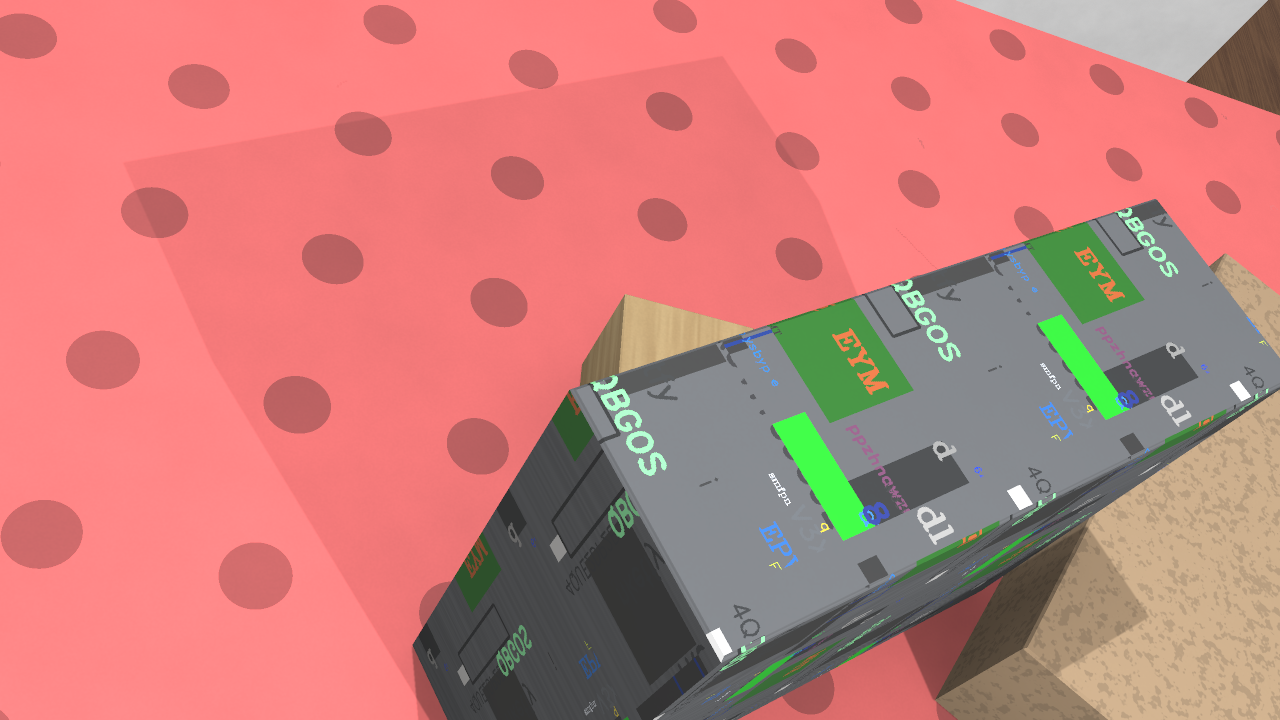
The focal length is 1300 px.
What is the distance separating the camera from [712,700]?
28.7 cm

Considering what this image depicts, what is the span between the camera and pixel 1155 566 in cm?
40.9

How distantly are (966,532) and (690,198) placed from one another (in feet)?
0.825

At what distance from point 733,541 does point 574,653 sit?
55 millimetres

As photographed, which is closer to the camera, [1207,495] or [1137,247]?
[1137,247]

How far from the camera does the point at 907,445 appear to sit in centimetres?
27.1

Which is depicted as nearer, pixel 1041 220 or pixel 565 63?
pixel 565 63

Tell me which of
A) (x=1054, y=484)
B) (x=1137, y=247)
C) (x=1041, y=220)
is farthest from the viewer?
(x=1041, y=220)

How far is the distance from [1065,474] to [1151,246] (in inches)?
3.36

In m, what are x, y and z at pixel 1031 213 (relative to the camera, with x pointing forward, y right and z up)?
(0.559, 0.168, 0.063)

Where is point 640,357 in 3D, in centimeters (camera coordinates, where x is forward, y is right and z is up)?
(38.9, 0.0, 0.1)

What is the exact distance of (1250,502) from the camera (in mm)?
440

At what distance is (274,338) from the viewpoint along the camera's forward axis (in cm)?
39.9

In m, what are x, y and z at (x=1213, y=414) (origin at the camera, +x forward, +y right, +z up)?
(0.310, 0.137, -0.013)

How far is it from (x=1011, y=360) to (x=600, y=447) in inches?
4.16

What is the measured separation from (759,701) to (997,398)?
0.412ft

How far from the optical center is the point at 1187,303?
1.078 ft

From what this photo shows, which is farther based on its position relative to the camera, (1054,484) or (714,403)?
(1054,484)

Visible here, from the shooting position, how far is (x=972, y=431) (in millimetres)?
280

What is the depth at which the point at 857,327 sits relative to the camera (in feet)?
0.931

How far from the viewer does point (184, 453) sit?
0.369 meters

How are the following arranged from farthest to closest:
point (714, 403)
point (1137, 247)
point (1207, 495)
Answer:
point (1207, 495) > point (1137, 247) > point (714, 403)

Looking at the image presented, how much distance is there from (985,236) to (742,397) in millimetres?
310
